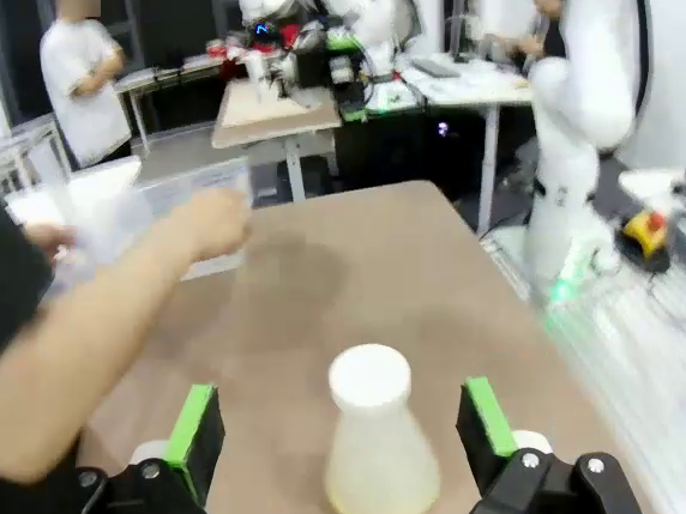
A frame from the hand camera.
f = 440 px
The distance between the lens and the flask at (374,449) is 10.7 in.
Out of the point at (283,391) and the point at (193,303), the one further from the camera is the point at (193,303).
The estimated distance from the flask at (374,449) to the point at (626,61) is 24.2 in.
In camera coordinates, the point at (107,68) has a depth of 70.4 in.
In this image, the depth of the point at (164,36) is roughly 147.8 in.
The point at (626,61) lies at roughly 19.4 in from the camera.
The actual distance between the point at (204,368) and the point at (164,36) is close to 170.9 in.
